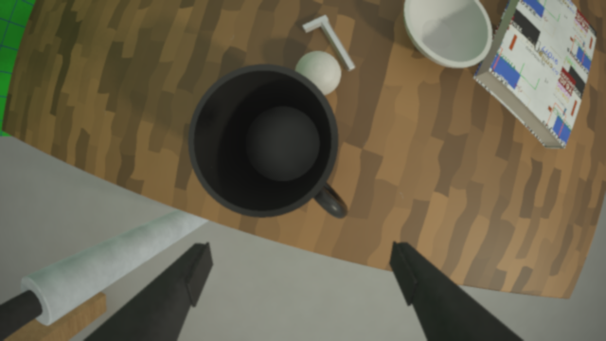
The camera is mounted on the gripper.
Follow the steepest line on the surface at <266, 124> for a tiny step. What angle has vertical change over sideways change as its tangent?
0 deg
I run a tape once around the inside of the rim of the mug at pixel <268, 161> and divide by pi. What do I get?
8.3 cm
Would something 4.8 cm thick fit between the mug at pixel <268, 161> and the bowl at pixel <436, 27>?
Yes
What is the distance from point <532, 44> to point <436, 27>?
10.9 cm
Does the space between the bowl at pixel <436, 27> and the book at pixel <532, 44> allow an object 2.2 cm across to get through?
No
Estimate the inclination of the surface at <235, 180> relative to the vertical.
3 deg
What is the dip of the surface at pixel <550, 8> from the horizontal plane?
0 deg
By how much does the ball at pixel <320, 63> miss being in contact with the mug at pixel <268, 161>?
0.9 cm
